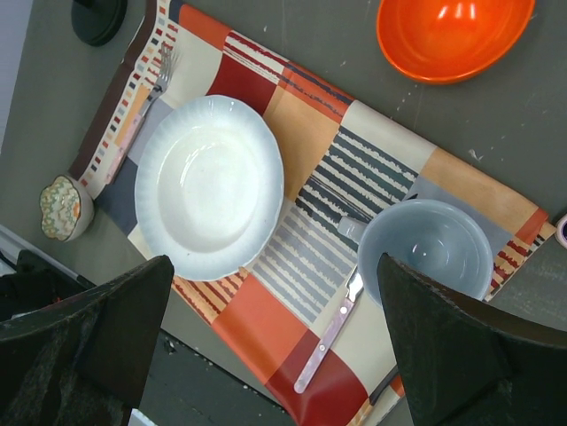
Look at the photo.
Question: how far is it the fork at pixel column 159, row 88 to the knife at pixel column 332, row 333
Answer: From the fork at pixel column 159, row 88 to the knife at pixel column 332, row 333 it is 39.0 cm.

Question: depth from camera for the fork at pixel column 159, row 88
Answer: In camera coordinates, the fork at pixel column 159, row 88 has a depth of 47.8 cm.

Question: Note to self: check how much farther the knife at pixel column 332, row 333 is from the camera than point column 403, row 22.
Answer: The front-to-back separation from point column 403, row 22 back to the knife at pixel column 332, row 333 is 4.7 cm.

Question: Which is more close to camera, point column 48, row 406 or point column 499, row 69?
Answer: Point column 48, row 406 and point column 499, row 69 differ in depth, and the closer of them is point column 48, row 406.

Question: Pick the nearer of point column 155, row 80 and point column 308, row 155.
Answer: Looking at point column 155, row 80 and point column 308, row 155, the camera sits closer to point column 308, row 155.

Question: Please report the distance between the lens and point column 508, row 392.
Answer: The range from the camera to point column 508, row 392 is 6.6 cm.

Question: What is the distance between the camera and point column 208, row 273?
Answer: The camera's distance to point column 208, row 273 comes out to 37.9 cm.

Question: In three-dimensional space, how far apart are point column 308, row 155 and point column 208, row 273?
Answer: Measured point to point, point column 308, row 155 and point column 208, row 273 are 16.8 cm apart.

